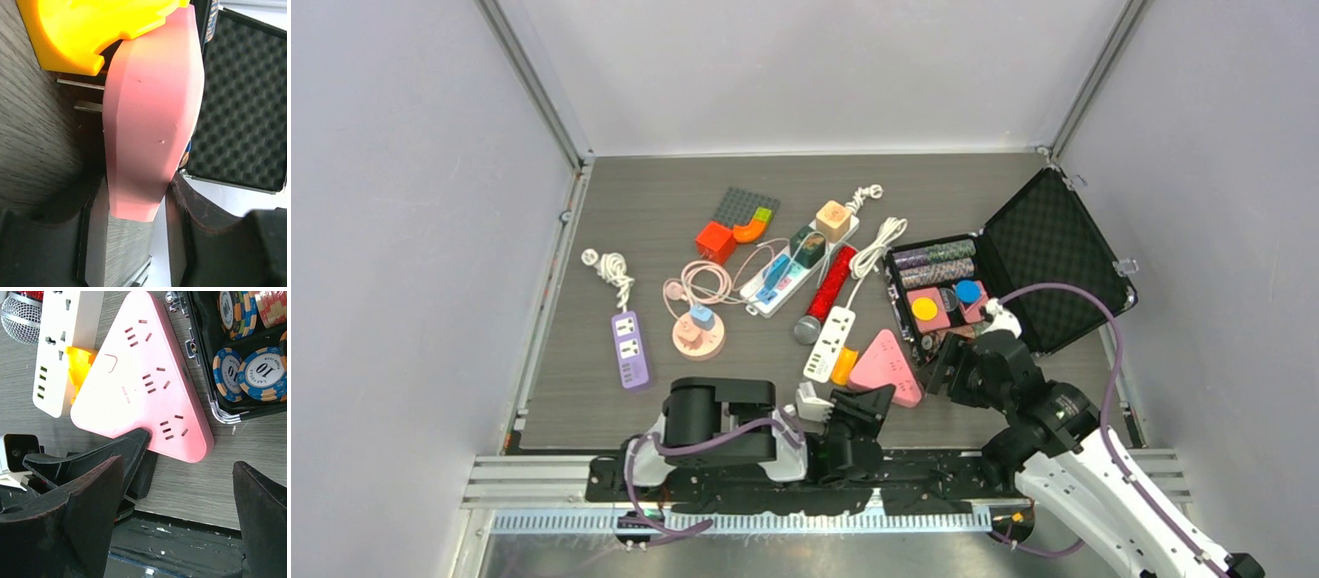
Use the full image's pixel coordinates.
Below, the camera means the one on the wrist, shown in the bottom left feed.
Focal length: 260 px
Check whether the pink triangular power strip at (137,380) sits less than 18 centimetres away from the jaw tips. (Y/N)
Y.

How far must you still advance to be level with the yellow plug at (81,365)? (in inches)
5.3 inches.

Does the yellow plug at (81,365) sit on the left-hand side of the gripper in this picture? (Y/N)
Y.

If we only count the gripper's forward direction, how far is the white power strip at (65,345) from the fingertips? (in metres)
0.152 metres.

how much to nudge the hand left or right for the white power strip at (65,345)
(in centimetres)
Left by 11.5 centimetres.

